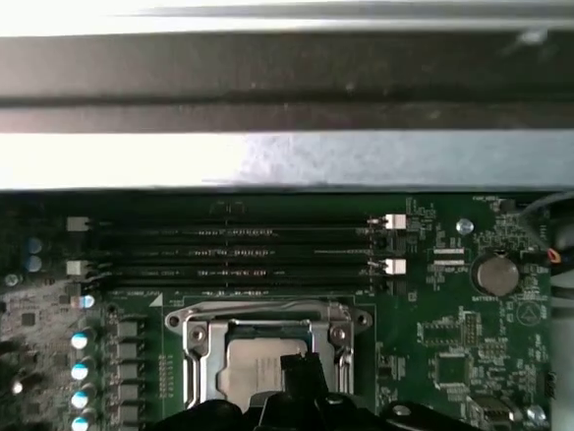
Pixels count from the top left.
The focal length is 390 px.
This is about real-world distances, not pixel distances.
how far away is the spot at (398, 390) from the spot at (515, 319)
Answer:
6.9 cm
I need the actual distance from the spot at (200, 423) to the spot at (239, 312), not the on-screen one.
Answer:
9.4 cm
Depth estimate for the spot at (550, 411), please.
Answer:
19.6 cm
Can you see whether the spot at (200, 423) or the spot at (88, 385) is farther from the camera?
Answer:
The spot at (88, 385)
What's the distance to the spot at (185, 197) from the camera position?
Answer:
19.5 cm
